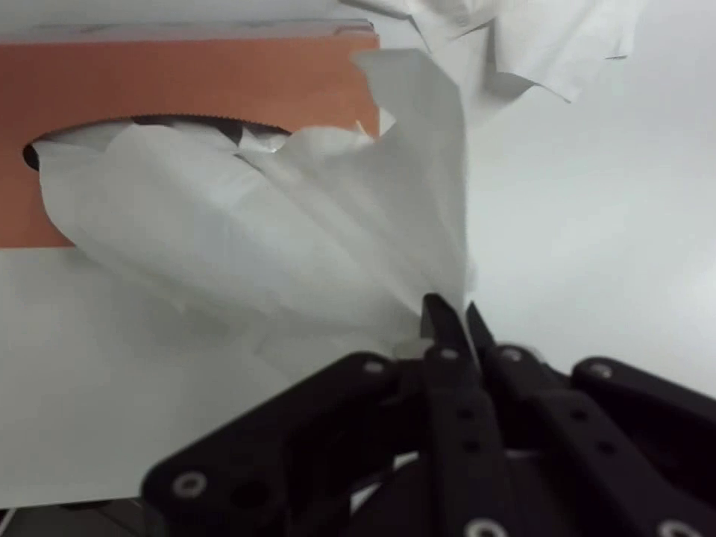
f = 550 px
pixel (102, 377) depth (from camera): 535 mm.
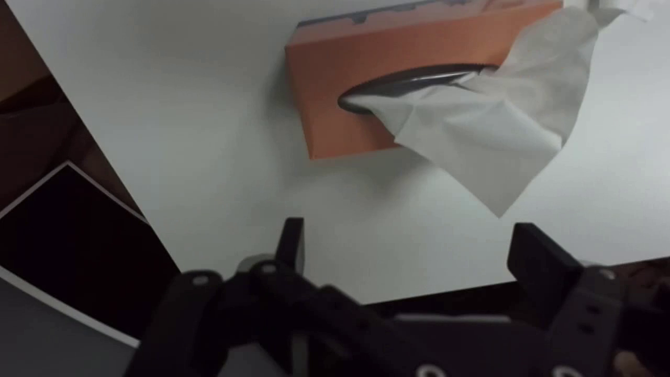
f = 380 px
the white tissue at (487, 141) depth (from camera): 278 mm.
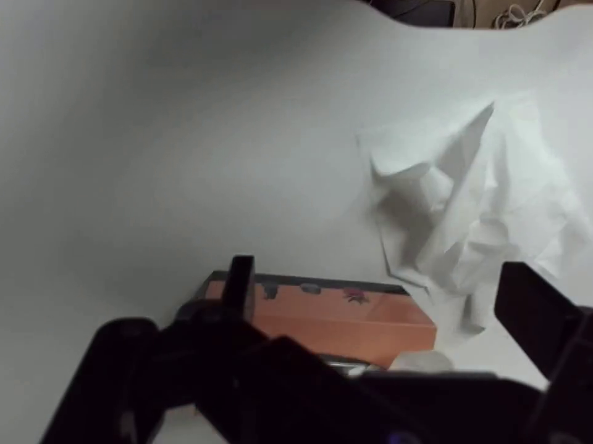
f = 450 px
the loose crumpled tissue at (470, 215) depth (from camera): 495 mm.
